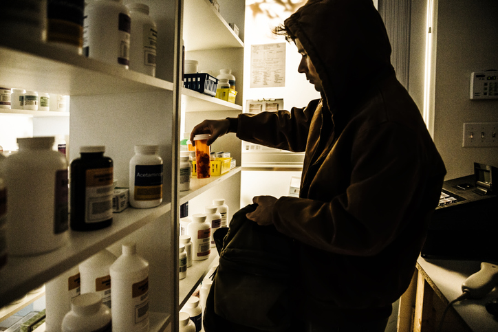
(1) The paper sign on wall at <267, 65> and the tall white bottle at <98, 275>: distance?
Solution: ~158.6 centimetres
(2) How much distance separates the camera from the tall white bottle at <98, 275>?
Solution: ~87.4 centimetres
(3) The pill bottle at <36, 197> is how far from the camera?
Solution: ~61.7 centimetres
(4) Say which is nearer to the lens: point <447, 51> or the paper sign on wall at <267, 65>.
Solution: Point <447, 51>
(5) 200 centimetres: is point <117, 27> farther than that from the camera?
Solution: No
